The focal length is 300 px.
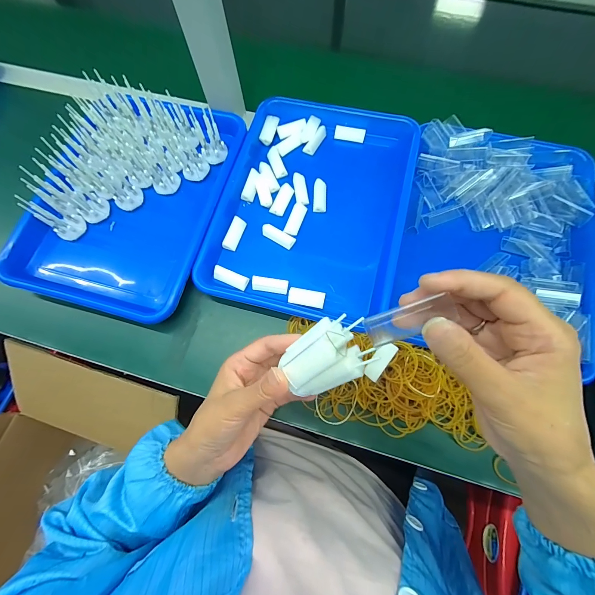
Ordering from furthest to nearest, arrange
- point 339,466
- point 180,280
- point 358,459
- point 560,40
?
1. point 560,40
2. point 358,459
3. point 339,466
4. point 180,280

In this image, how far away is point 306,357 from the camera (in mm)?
210

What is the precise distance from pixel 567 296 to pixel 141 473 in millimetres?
492

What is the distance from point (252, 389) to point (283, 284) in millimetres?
173

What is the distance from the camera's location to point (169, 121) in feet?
1.40

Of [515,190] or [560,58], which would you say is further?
[560,58]

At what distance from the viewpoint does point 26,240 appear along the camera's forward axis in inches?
15.74

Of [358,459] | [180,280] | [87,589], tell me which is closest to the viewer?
[87,589]

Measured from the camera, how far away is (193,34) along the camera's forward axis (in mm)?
359

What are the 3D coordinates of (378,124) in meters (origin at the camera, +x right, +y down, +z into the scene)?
(0.124, -0.263, 0.449)

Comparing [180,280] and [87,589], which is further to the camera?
[180,280]

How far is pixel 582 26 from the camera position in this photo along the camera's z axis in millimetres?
1504

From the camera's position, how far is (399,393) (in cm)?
33.1

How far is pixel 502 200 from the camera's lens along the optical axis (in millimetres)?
395

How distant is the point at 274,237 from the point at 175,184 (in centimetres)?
17.2

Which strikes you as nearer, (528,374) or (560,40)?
(528,374)

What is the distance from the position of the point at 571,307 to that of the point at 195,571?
1.478 feet

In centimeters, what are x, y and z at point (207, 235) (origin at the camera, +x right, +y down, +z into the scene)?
(-11.9, -8.2, 39.0)

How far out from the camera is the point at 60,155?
0.40m

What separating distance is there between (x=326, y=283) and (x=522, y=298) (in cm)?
24.5

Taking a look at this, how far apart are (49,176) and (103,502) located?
1.272 ft

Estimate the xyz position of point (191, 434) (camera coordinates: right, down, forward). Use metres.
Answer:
(-0.087, 0.112, 0.242)

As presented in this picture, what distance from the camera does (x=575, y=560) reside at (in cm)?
19.0
